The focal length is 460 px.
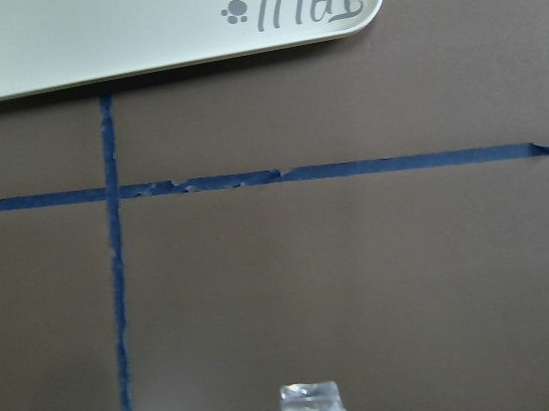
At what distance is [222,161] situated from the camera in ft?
1.124

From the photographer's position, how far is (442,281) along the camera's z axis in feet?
1.058

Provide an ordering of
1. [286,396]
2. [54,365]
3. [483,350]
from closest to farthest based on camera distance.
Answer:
1. [286,396]
2. [483,350]
3. [54,365]

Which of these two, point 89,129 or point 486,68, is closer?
point 486,68

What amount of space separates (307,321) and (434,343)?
0.088 meters

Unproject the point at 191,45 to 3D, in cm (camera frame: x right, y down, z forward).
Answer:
(-6.3, -12.2, 34.7)

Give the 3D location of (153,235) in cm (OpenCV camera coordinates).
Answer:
(-9.1, 2.3, 34.5)

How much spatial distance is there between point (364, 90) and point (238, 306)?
18.2 centimetres

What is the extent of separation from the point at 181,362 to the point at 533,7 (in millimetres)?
360

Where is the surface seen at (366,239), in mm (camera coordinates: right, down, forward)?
(66, 24, 329)

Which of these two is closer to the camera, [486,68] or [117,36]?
[486,68]

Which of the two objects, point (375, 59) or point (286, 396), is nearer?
point (286, 396)

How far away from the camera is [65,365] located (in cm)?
34.6

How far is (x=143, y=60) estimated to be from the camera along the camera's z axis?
35.0 centimetres

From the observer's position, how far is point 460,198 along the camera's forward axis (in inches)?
12.77

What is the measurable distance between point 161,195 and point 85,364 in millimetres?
138

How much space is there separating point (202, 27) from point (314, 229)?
0.175m

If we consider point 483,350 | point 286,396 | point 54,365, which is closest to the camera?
point 286,396

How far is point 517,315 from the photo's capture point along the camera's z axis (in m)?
0.317

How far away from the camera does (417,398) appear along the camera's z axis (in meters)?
0.320

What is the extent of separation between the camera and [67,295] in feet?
1.146

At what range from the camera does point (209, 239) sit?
341mm

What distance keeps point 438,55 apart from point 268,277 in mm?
203
